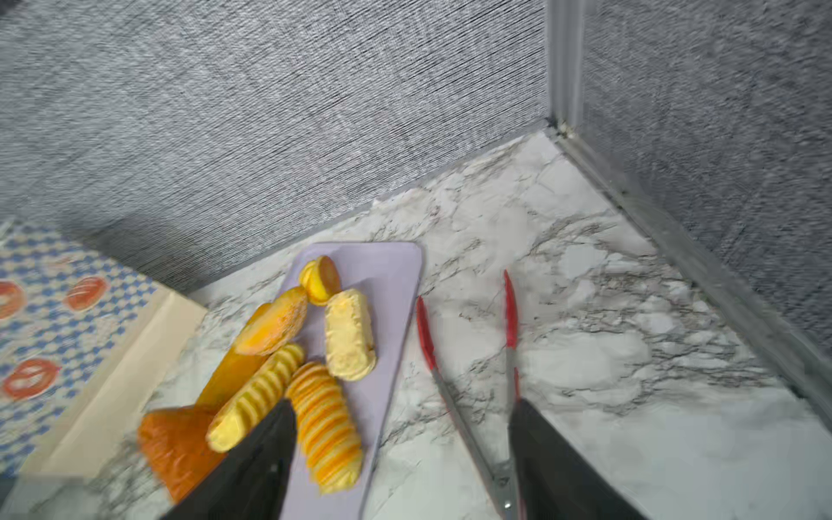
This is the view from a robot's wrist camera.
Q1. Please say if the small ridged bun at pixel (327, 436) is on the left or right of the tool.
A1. Left, judging by the image.

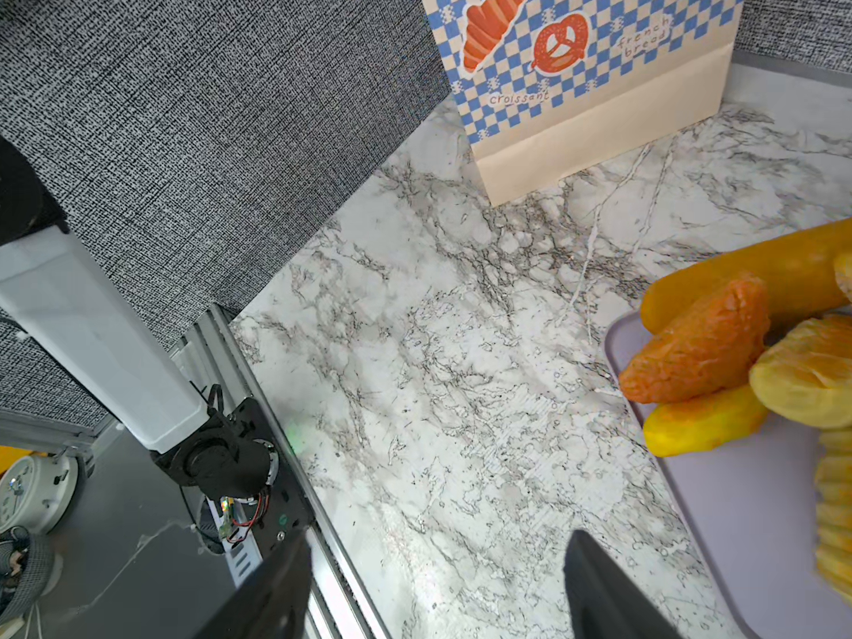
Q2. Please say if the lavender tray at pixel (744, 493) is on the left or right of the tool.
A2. Right, judging by the image.

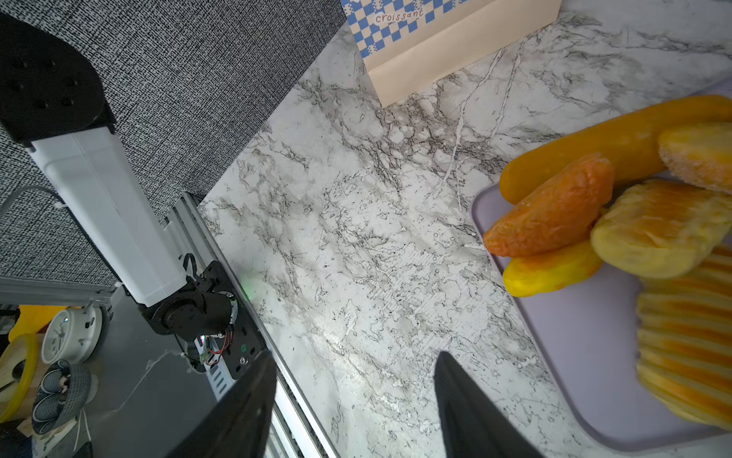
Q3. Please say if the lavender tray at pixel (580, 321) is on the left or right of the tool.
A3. Right, judging by the image.

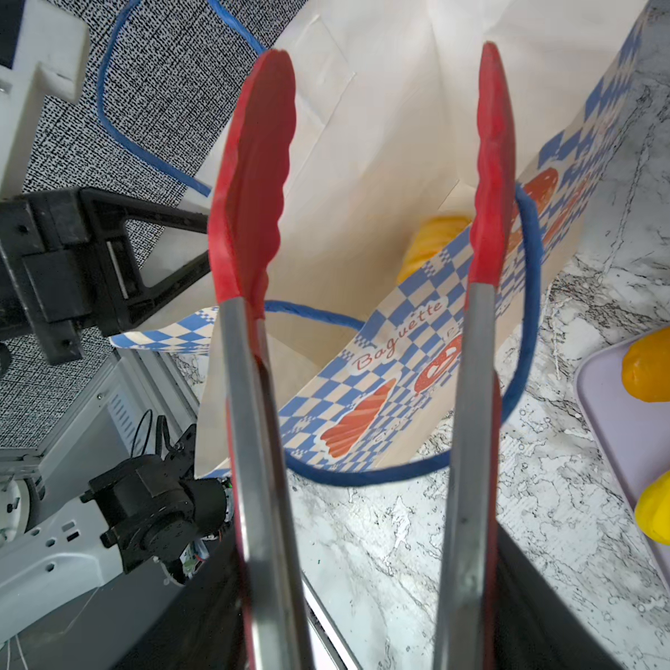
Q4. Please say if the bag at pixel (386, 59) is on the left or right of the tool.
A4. Right, judging by the image.

